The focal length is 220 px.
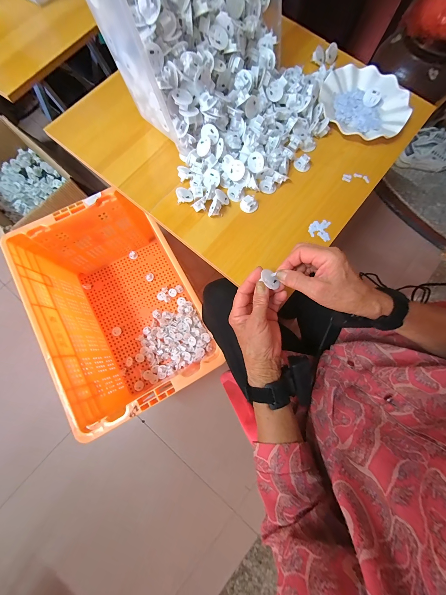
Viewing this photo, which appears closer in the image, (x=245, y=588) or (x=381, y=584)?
(x=381, y=584)

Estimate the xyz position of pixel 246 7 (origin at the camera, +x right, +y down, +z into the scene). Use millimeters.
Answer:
(39, -493, 381)

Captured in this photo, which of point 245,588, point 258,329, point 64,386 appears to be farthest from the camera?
point 245,588

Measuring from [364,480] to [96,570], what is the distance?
115.4 centimetres

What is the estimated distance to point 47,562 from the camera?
0.767m

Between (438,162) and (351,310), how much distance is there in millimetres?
1156

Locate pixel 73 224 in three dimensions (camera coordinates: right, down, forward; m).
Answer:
(-0.438, -0.213, 0.657)

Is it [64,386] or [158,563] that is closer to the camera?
[64,386]

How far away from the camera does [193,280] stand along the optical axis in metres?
0.908

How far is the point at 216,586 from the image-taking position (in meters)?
0.746

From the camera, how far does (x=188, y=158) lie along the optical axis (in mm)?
423

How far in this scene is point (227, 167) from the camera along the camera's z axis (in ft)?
1.351

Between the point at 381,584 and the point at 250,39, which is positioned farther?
the point at 250,39

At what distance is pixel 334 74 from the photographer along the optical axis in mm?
476

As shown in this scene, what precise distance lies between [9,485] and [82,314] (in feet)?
2.528

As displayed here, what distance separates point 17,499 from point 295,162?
148.1 centimetres

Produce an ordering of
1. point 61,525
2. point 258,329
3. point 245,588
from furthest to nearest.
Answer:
point 61,525
point 245,588
point 258,329

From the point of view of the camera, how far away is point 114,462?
1.156 m

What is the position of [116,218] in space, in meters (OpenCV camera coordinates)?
(-0.348, -0.258, 0.729)

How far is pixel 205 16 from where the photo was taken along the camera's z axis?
350 mm

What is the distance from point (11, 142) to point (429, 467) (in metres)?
1.550

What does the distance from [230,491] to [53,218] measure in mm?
1026

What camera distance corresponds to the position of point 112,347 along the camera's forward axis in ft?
2.762
